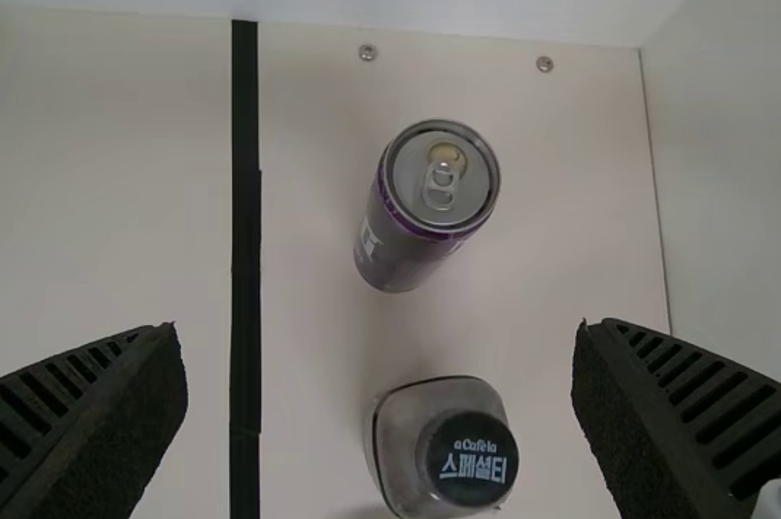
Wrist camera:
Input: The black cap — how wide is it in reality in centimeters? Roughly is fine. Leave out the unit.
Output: 4
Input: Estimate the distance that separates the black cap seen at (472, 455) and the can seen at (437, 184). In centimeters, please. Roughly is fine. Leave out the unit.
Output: 12
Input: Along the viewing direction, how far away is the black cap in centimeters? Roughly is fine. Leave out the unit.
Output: 23
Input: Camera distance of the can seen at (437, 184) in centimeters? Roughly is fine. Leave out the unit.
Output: 26
